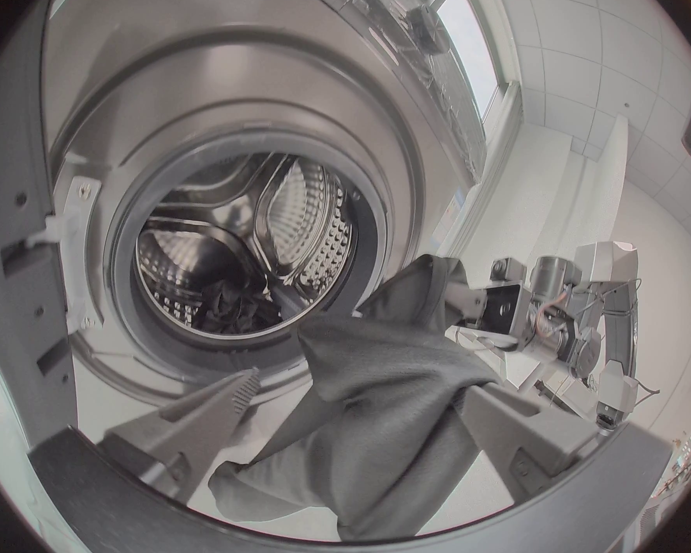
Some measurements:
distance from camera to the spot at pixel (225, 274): 457 mm
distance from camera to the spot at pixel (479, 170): 304 mm
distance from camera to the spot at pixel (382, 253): 276 mm
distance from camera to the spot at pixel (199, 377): 200 mm
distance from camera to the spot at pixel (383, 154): 194 mm
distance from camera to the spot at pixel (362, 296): 310 mm
